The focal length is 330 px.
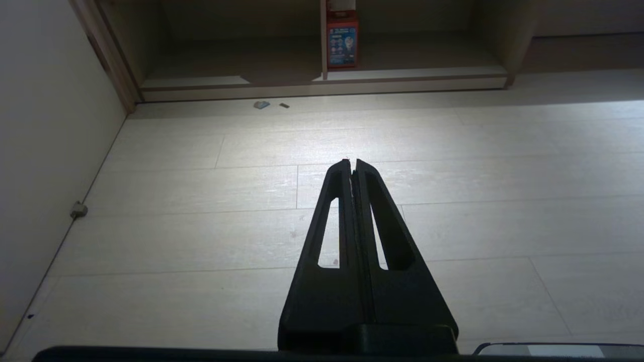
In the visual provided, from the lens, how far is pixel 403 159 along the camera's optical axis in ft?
3.700

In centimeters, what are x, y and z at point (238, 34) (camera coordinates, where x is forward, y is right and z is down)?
(169.6, -44.8, -77.5)

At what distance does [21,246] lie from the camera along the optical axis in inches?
31.20

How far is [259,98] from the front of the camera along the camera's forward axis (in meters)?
1.416

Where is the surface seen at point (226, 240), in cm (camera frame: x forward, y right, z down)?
(91.0, -27.5, 15.8)

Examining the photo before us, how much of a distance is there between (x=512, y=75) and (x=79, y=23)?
5.456ft

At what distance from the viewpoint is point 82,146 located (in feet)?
3.441

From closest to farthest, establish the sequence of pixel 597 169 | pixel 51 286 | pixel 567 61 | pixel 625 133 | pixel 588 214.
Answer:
pixel 51 286, pixel 588 214, pixel 597 169, pixel 625 133, pixel 567 61

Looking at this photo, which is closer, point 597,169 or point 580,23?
point 597,169

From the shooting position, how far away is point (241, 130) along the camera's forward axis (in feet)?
4.140

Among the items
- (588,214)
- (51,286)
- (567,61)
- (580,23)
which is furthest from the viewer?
(580,23)

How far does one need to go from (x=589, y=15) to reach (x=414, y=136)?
136.6 cm

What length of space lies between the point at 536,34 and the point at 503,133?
37.19 inches

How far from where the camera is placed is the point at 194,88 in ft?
4.509

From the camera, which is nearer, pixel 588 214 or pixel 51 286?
pixel 51 286

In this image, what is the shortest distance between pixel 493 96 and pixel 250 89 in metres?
1.036

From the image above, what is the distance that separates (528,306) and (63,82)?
1429 millimetres

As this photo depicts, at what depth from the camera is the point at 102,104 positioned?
1179 mm

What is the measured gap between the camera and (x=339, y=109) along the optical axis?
53.16 inches

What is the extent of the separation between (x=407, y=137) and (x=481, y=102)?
0.415m

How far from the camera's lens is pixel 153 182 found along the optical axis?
3.518ft

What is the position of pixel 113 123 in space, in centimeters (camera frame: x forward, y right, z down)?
(123.9, -80.7, -22.7)

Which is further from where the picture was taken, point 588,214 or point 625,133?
point 625,133
